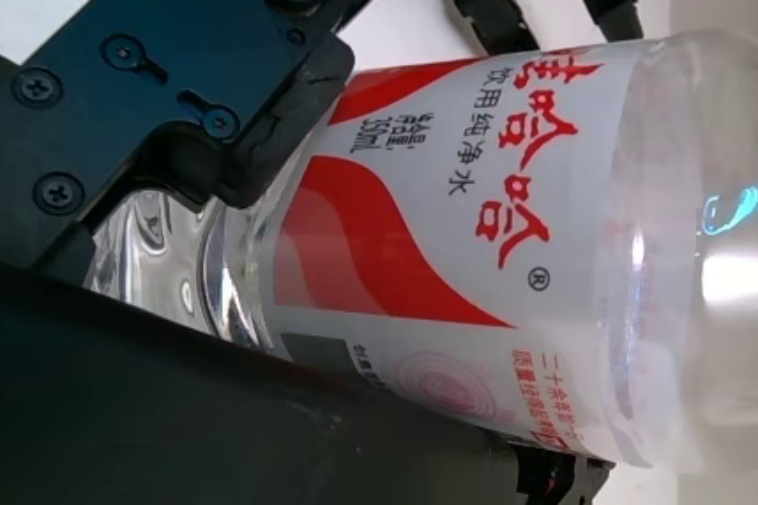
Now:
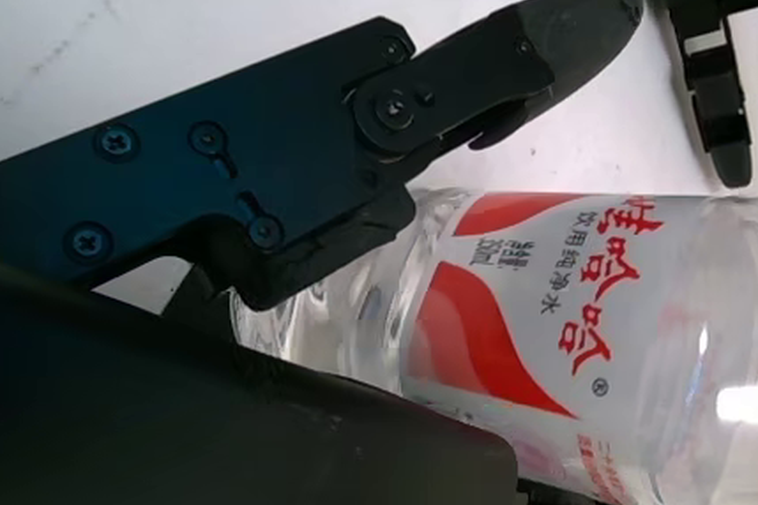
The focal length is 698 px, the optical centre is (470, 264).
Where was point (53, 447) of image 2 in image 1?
on the gripper
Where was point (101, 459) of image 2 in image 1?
on the gripper
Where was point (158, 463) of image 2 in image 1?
on the gripper
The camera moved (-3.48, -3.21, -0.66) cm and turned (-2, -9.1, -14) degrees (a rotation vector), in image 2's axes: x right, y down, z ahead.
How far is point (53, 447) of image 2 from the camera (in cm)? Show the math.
Same point in image 1: it moves with the camera, so can't triangulate
Depth by eye ≈ 5.1 cm
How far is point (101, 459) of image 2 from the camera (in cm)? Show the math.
Same point in image 1: it moves with the camera, so can't triangulate
Depth by eye ≈ 5.4 cm
